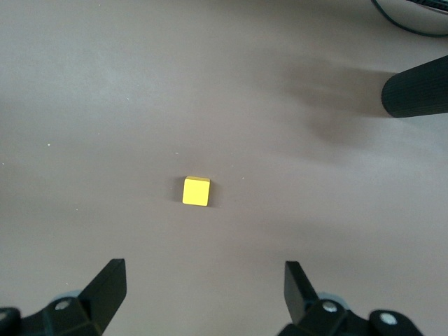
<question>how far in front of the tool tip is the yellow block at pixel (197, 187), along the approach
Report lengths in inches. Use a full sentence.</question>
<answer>In the pointing direction, the distance still to close between the jaws and the yellow block at pixel (197, 187) is 14.4 inches.</answer>
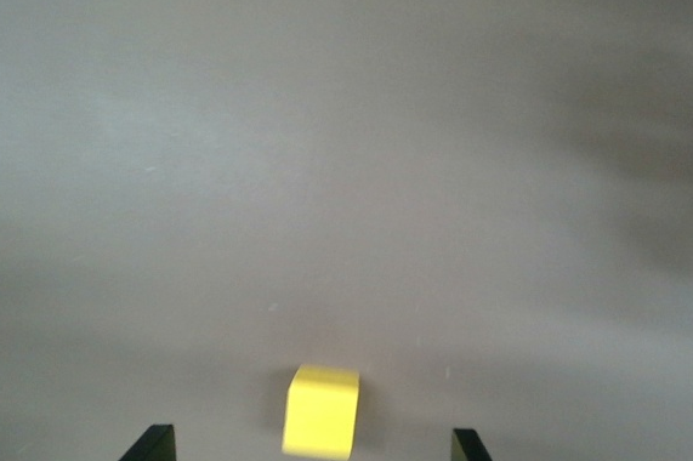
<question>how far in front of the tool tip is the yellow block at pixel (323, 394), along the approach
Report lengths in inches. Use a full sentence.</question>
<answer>In the pointing direction, the distance still to close between the jaws and the yellow block at pixel (323, 394) is 6.3 inches.</answer>
